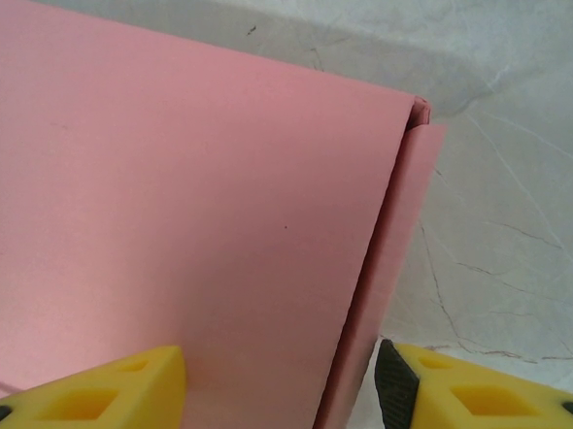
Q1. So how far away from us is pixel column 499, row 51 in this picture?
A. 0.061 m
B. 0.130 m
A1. B

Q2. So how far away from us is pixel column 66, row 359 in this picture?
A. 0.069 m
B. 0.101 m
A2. B

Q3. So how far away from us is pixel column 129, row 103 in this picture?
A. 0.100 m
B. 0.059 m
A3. A

